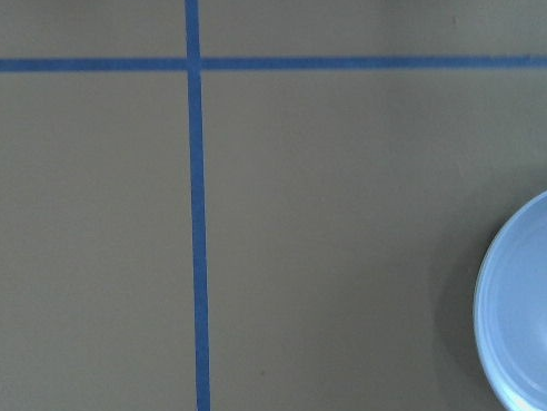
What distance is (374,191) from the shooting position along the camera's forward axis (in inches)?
16.24

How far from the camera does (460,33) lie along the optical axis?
422 millimetres

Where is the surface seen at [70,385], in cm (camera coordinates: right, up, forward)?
(-15.1, -13.4, 38.2)

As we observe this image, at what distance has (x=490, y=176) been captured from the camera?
1.397 feet

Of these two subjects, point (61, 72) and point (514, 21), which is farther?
point (514, 21)

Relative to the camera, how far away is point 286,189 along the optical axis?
40.3 centimetres

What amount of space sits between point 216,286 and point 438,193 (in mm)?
191

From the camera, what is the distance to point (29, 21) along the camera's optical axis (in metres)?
0.379

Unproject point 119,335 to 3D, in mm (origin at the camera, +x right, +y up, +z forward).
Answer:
(-116, -98, 386)

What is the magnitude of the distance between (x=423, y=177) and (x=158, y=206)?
210 mm

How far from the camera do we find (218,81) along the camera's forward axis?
15.64 inches

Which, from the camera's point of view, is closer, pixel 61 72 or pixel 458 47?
pixel 61 72

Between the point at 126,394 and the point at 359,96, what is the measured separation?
0.291m

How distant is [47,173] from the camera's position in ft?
1.252

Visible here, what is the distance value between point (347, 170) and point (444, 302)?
0.129 metres

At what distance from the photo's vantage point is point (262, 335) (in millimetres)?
399

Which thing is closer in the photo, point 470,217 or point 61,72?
point 61,72

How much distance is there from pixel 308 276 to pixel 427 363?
11.6 centimetres

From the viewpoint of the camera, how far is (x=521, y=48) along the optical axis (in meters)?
0.429

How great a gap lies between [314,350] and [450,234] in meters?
0.142

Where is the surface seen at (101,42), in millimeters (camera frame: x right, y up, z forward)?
(-131, 124, 386)
